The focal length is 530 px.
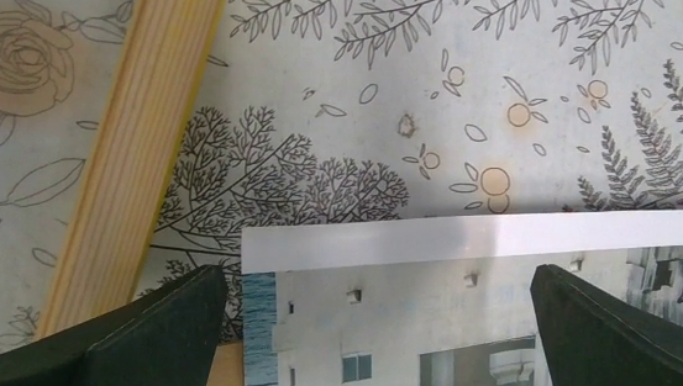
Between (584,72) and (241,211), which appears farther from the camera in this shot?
(584,72)

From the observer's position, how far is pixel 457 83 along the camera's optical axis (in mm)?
170

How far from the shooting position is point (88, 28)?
144 mm

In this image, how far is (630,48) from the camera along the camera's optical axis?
18.4cm

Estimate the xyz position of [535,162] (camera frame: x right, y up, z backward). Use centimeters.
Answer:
(6.7, 1.1, -17.9)

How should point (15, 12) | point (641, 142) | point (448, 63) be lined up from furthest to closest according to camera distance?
point (641, 142) > point (448, 63) > point (15, 12)

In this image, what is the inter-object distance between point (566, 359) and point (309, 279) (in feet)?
0.237

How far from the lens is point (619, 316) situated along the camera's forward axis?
96mm

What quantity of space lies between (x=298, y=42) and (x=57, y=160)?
0.072 m

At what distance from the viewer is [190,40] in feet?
0.475

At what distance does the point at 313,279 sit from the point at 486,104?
0.263ft

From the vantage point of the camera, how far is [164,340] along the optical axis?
0.110 meters

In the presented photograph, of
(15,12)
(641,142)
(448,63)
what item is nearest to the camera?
(15,12)

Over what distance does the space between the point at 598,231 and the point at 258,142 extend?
0.120 metres

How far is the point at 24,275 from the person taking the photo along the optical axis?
146 millimetres

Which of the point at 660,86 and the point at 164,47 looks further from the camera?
the point at 660,86

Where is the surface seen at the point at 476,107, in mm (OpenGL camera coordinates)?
(44, 28, -172)

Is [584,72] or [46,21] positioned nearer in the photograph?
[46,21]

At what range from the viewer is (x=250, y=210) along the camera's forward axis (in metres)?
0.158

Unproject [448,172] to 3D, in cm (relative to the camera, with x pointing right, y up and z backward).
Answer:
(3.5, 0.7, -17.2)

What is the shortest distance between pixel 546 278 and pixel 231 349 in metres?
0.090

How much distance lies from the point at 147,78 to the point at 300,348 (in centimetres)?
8.6

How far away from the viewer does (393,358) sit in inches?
6.55
